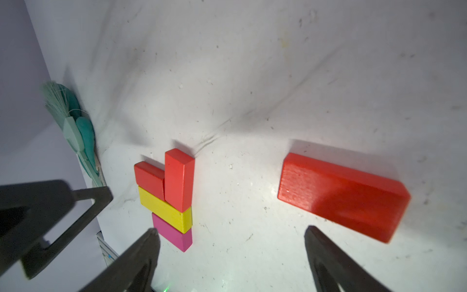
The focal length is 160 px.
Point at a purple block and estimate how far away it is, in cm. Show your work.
Position in the image: (182, 240)
Endpoints: (152, 214), (191, 243)
Size in pixels = √((191 − 152)² + (243 − 214)²) = 49 px
Real size ≈ 6.6 cm
Depth = focal length × real size ÷ size in pixels = 160 × 6.6 ÷ 49 = 21.6 cm
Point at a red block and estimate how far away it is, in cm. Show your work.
Position in the image: (360, 200)
Endpoints: (330, 220), (351, 168)
Size in pixels = √((351 − 330)² + (220 − 168)²) = 56 px
Real size ≈ 3.1 cm
Depth = focal length × real size ÷ size in pixels = 160 × 3.1 ÷ 56 = 8.9 cm
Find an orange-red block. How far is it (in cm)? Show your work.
Position in the image: (148, 174)
Endpoints: (145, 189), (157, 167)
Size in pixels = √((157 − 145)² + (189 − 167)²) = 25 px
Real size ≈ 3.4 cm
Depth = focal length × real size ÷ size in pixels = 160 × 3.4 ÷ 25 = 21.8 cm
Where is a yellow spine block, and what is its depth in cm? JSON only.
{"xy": [179, 219], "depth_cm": 19.0}
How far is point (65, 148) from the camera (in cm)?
42.7
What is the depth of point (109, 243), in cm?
45.7
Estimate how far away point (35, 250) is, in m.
0.141
